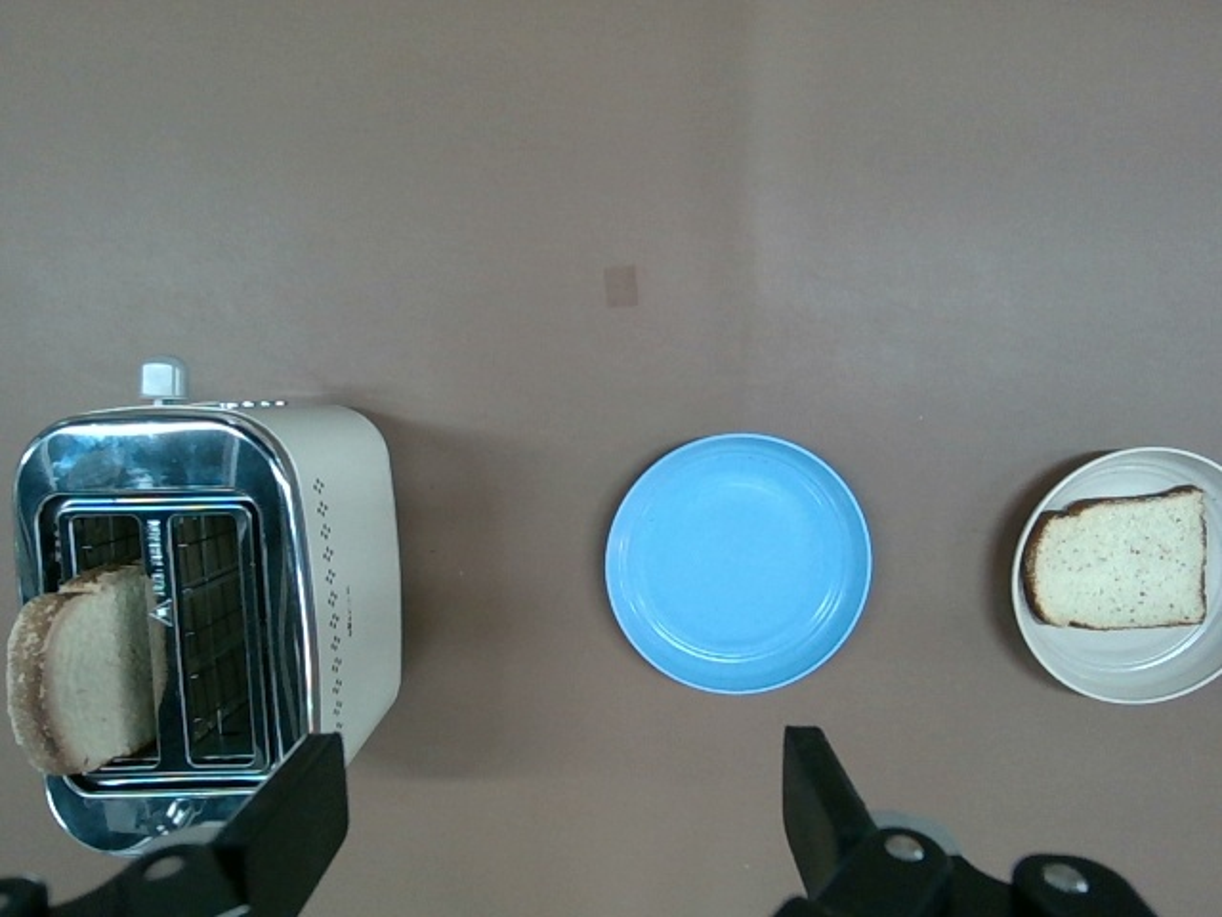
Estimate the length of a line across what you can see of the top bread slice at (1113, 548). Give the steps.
True span ≈ 10.2 cm
Edges: (1110, 498), (1119, 630)
Span in the image = sqrt((1119 - 1110)^2 + (630 - 498)^2) = 132 px
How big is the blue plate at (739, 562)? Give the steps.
True span ≈ 19.9 cm
Edges: (606, 563), (871, 563)
Span in the image = 871 - 606 = 265 px
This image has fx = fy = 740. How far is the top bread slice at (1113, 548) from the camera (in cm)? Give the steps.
Depth = focal length * true span / span in the image = 740 * 10.2 / 132 = 57.2 cm
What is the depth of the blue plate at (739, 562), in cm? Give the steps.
Depth = focal length * true span / span in the image = 740 * 19.9 / 265 = 55.6 cm
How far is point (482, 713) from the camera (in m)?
0.58
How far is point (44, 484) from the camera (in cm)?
38.2
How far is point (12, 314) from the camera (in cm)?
55.1
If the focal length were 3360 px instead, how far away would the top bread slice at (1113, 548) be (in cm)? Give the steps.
Depth = focal length * true span / span in the image = 3360 * 10.2 / 132 = 259.6 cm
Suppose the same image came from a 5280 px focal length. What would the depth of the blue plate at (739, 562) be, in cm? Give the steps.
Depth = focal length * true span / span in the image = 5280 * 19.9 / 265 = 396.5 cm
